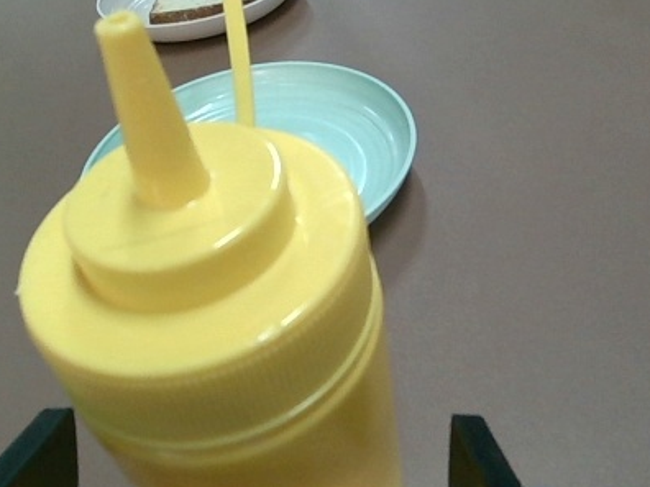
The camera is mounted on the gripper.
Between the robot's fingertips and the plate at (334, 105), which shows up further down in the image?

The robot's fingertips

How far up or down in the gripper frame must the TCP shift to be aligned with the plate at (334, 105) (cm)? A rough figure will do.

9 cm up

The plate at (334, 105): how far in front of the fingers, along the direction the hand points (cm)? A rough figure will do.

Roughly 27 cm

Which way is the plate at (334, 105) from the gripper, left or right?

Right

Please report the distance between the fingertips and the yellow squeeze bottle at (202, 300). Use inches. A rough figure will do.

Roughly 3 in

